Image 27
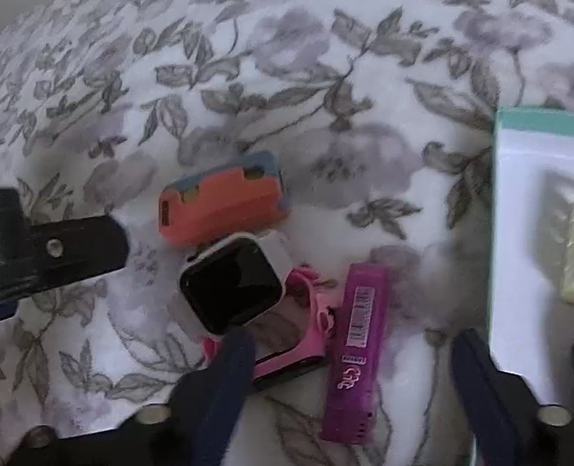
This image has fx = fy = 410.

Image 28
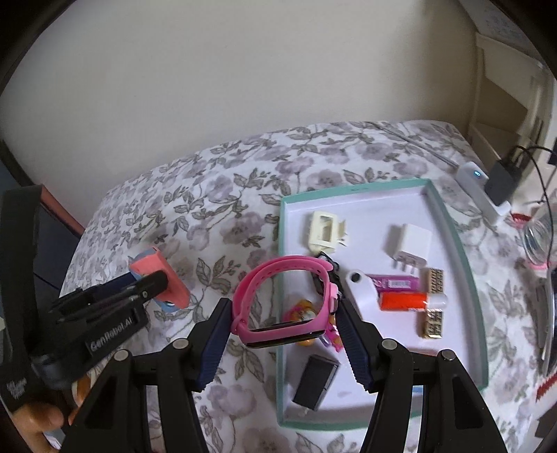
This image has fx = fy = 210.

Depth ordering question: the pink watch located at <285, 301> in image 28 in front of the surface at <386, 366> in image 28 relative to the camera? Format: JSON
{"answer": false}
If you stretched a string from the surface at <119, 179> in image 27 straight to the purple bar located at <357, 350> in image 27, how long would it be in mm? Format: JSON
{"answer_mm": 201}
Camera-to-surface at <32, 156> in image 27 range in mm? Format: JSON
{"answer_mm": 331}
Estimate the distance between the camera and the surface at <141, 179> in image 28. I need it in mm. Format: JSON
{"answer_mm": 602}
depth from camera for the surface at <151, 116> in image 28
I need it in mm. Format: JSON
{"answer_mm": 455}
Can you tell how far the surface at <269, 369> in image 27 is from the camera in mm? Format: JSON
{"answer_mm": 167}
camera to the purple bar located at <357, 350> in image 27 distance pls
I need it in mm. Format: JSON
{"answer_mm": 166}
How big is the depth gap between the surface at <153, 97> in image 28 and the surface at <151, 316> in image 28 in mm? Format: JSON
{"answer_mm": 104}
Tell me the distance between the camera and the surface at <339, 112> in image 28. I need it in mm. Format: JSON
{"answer_mm": 421}
